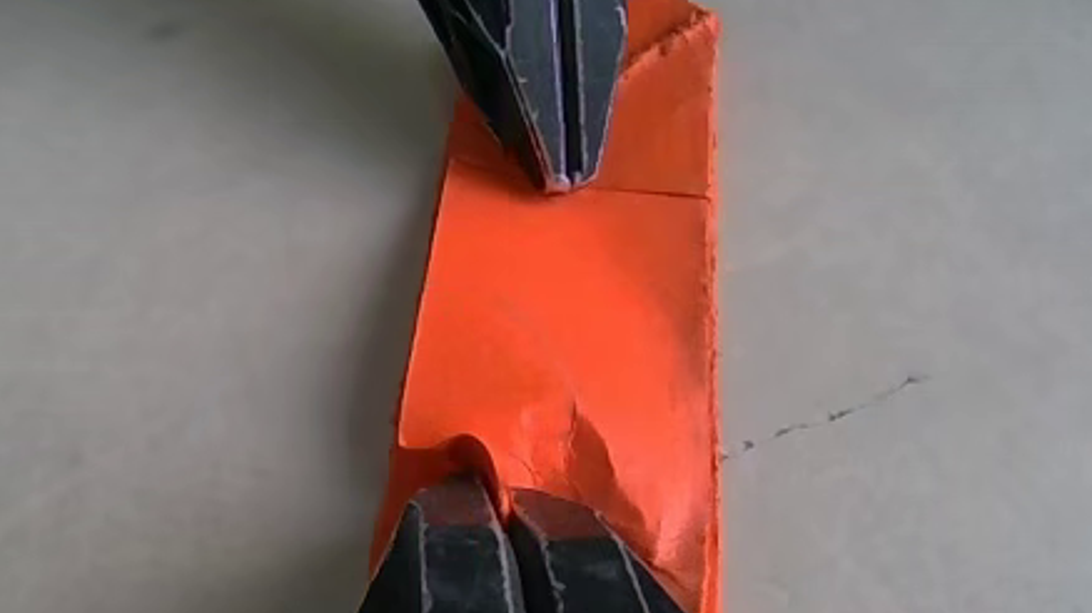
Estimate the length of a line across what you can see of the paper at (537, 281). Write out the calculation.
Physical size ~ 3.7 cm
Edge pixels: (428, 262), (716, 312)
Apparent size = sqrt((716 - 428)**2 + (312 - 262)**2) = 292 px
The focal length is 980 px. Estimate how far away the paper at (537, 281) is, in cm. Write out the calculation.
Depth = focal length * physical size / apparent size = 980 * 3.7 / 292 = 12.4 cm
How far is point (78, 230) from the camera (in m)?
0.134
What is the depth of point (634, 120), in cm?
13.9
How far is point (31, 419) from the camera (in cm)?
11.8
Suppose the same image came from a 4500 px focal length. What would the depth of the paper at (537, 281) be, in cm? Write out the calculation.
Depth = focal length * physical size / apparent size = 4500 * 3.7 / 292 = 57.0 cm
